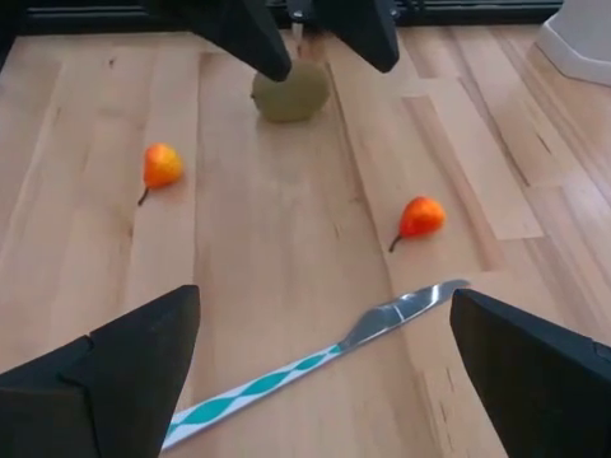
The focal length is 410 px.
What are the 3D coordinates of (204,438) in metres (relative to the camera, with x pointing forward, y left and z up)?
(0.231, 0.057, -0.119)

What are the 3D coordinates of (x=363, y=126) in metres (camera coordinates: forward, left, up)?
(0.392, -0.055, 0.097)

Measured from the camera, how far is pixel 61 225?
306mm

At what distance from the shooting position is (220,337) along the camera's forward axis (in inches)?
10.44

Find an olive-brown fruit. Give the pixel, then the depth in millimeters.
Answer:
(290, 93), 363 millimeters

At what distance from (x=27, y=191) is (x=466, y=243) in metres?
0.35

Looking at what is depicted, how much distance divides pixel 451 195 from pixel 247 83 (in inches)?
8.98

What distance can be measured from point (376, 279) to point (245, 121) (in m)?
0.19

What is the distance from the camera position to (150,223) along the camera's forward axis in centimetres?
31.2

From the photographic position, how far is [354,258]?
0.31 metres

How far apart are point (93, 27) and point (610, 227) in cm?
54.4

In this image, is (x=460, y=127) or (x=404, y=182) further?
(x=460, y=127)

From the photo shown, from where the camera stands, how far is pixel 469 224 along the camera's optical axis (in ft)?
1.09

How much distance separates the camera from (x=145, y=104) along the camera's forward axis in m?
0.39

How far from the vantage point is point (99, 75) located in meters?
0.41

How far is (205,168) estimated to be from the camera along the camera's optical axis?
0.35 meters

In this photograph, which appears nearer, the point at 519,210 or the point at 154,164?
the point at 154,164

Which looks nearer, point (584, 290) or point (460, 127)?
point (584, 290)
